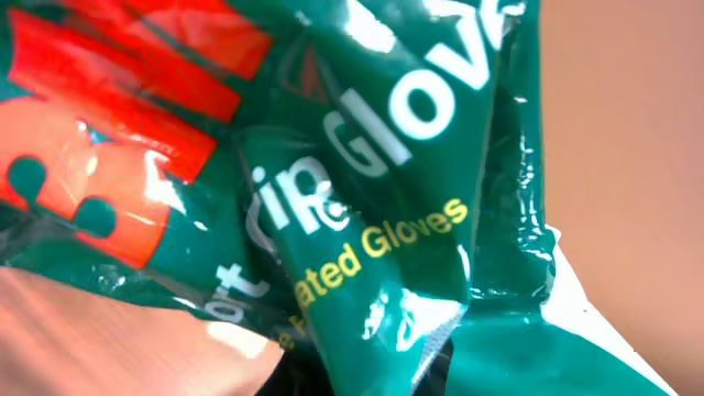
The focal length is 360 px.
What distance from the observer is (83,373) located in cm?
36.0

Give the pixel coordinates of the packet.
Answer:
(363, 209)

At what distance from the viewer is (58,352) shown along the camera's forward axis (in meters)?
0.353

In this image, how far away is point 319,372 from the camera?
0.219 ft

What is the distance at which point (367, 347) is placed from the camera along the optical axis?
6.1 centimetres

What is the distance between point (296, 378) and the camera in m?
0.063

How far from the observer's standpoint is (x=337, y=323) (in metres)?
0.061

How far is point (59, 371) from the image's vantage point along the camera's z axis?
1.160ft

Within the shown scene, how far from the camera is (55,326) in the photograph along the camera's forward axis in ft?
1.147
